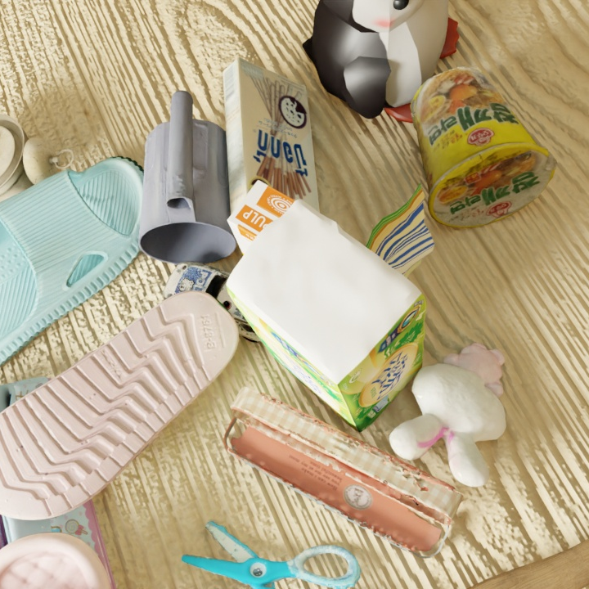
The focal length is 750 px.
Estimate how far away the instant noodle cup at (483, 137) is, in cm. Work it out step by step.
Endpoints: (419, 87), (522, 207)
True span ~ 13.0 cm
Span in the image = sqrt((522 - 419)**2 + (207 - 87)**2) = 158 px
Depth = focal length * true span / span in the image = 750 * 13.0 / 158 = 61.7 cm
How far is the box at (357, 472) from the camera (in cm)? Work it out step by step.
Endpoints: (232, 414), (451, 528)
True span ~ 18.6 cm
Span in the image = sqrt((451 - 232)**2 + (528 - 414)**2) = 247 px
Depth = focal length * true span / span in the image = 750 * 18.6 / 247 = 56.5 cm
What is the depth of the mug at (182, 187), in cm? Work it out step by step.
Endpoints: (187, 91), (187, 262)
True span ~ 14.6 cm
Span in the image = 262 - 91 = 171 px
Depth = focal length * true span / span in the image = 750 * 14.6 / 171 = 64.0 cm
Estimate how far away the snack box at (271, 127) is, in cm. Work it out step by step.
Endpoints: (228, 66), (236, 210)
True span ~ 12.7 cm
Span in the image = sqrt((236 - 228)**2 + (210 - 66)**2) = 144 px
Depth = focal length * true span / span in the image = 750 * 12.7 / 144 = 66.1 cm
